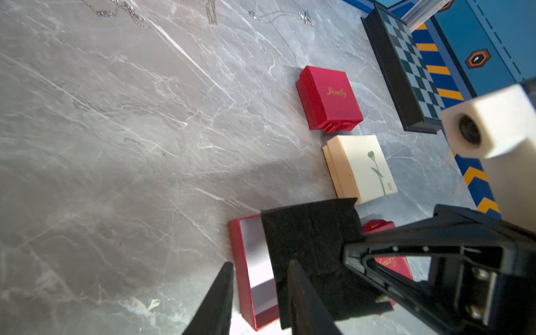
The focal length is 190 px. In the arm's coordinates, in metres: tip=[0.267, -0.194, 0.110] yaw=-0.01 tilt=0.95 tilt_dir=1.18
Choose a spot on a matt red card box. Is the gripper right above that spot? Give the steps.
Matt red card box: at (332, 108)
Going straight down, the gripper lands at: (214, 259)
Error right in the image ≈ 0.139 m
Error up in the image ≈ 0.178 m
Image right, in the arm's axes = (cos(yaw), sin(yaw)) = (cos(-0.01), sin(-0.01)) = (1.000, -0.010)
Image up, in the arm's axes = (-sin(yaw), cos(yaw)) = (0.010, 1.000)
Move = error right × image right + error up × image up = 0.139 × (1.000, -0.010) + 0.178 × (0.010, 1.000) = (0.141, 0.177) m
New position = tip + move = (0.267, -0.194) + (0.141, 0.177) = (0.408, -0.017) m
Length of the move = √(0.141² + 0.177²) = 0.226 m
Lined up (within 0.02 m)? 0.226 ≥ 0.02, so no
